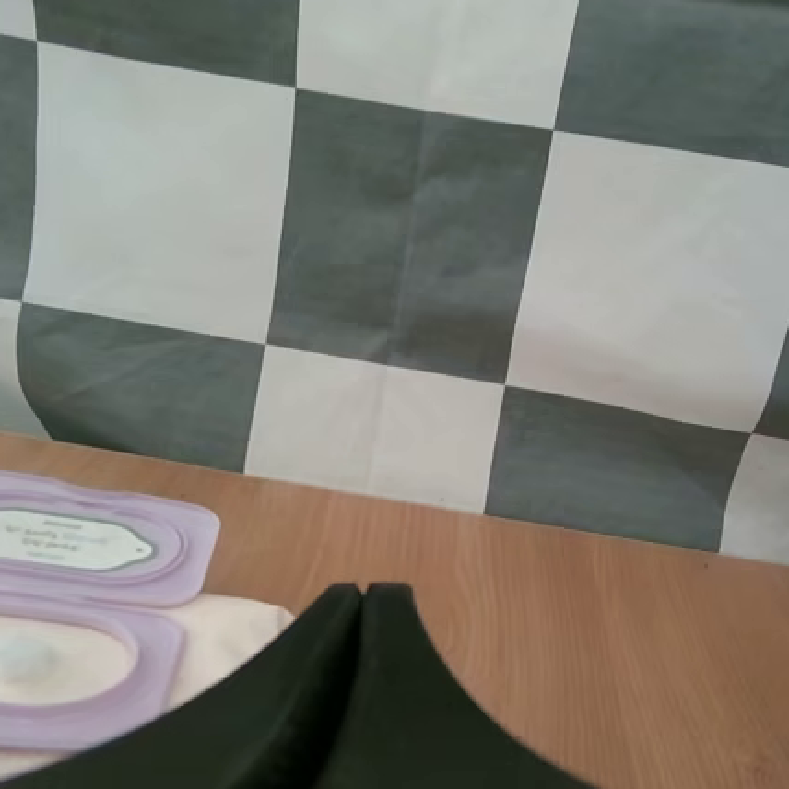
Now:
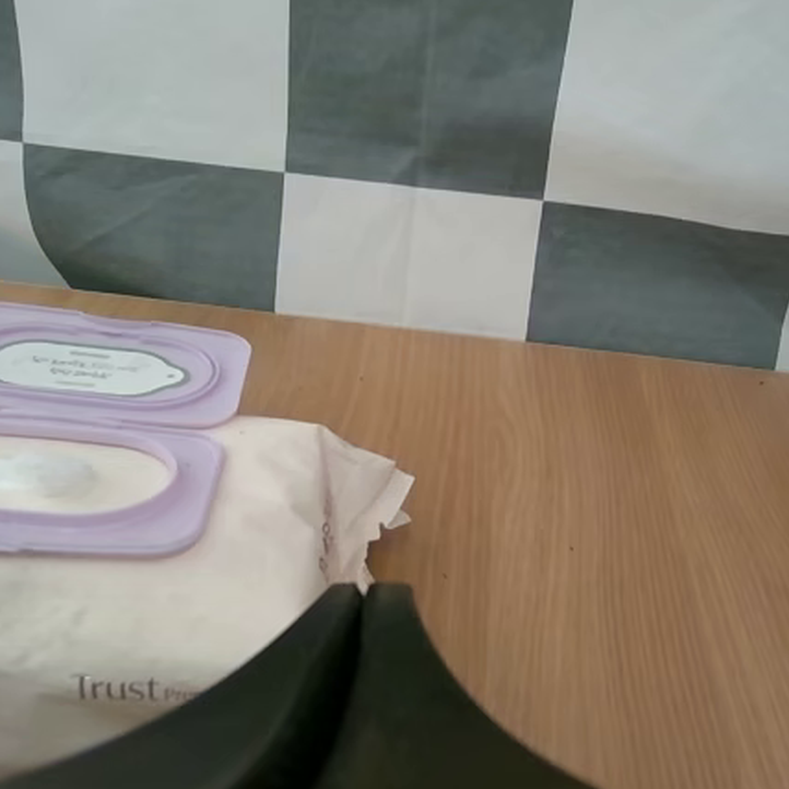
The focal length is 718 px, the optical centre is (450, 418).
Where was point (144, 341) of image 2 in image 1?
[117, 513]
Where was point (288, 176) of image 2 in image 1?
[268, 348]
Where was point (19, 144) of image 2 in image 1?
[18, 303]
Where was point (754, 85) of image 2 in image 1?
[694, 300]
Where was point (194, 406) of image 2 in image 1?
[159, 583]
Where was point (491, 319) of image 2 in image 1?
[451, 491]
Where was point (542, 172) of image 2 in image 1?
[505, 360]
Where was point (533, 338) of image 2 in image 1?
[491, 511]
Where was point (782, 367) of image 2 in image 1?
[725, 551]
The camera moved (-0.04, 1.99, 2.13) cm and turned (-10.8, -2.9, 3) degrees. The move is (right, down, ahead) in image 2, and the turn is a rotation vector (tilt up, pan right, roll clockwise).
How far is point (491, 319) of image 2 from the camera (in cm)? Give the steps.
Same point in image 1: (451, 491)
Lens distortion: small
With the camera's turn undone = (451, 491) rotated by (10.8, 2.9, -3) degrees = (488, 354)
Disparity in y = 354 - 319 = 35 px
Pixels from centre = 354 - 418 = -64 px
Depth = (focal length * move down - pixels from centre * move ahead) / disparity = (718 * 1.99 - (-64) * 2.13) / 35 = (1428.82 - (-136.32)) / 35 = 1565.14 / 35 = 44.7 cm
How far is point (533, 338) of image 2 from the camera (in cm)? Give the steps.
Same point in image 1: (491, 511)
Lens distortion: small
With the camera's turn undone = (491, 511) rotated by (10.8, 2.9, -3) degrees = (529, 372)
Disparity in y = 372 - 338 = 34 px
Pixels from centre = 372 - 418 = -46 px
Depth = (focal length * move down - pixels from centre * move ahead) / disparity = (718 * 1.99 - (-46) * 2.13) / 34 = (1428.82 - (-97.98)) / 34 = 1526.8 / 34 = 44.9 cm
